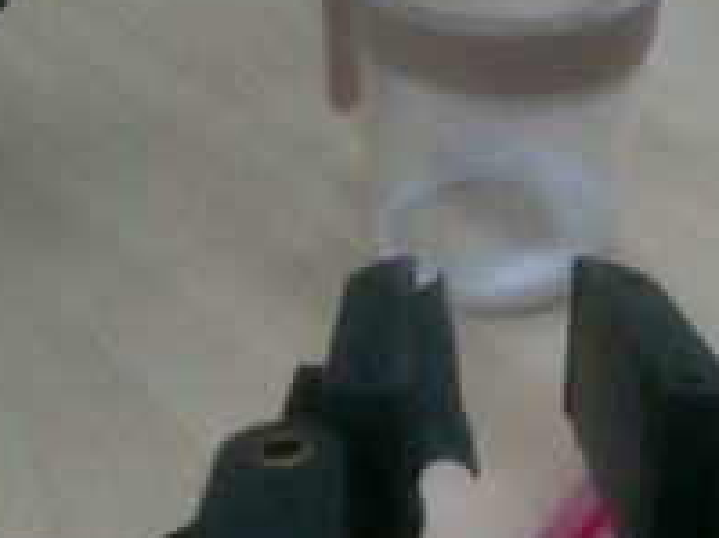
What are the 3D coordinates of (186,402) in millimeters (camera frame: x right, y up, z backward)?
(-47, -37, -219)

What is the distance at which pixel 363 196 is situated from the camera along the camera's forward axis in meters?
0.279

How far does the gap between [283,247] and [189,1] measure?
0.645 ft

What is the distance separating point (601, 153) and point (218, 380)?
123 millimetres

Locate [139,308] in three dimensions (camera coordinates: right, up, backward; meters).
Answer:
(-0.067, -0.012, -0.246)

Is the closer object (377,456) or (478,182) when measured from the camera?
(377,456)

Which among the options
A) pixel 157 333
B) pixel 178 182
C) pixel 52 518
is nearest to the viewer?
pixel 52 518

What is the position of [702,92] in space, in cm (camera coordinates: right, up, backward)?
(14.4, 7.4, -31.7)

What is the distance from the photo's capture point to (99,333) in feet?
0.786

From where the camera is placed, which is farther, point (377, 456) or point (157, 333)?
point (157, 333)

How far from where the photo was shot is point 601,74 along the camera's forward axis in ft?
0.594

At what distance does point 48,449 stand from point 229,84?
0.597 feet

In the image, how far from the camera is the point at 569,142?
0.639ft

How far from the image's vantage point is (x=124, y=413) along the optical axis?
0.218m

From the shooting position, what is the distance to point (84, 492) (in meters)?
0.201

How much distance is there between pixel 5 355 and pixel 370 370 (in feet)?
0.626

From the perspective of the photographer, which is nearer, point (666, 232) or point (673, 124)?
point (666, 232)

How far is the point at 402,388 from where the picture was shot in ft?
0.244

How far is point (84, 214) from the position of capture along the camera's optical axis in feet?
0.925

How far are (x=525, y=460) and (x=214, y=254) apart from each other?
123 millimetres

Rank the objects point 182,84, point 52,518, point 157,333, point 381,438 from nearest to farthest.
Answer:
point 381,438 < point 52,518 < point 157,333 < point 182,84

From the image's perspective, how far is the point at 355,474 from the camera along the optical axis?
76 mm
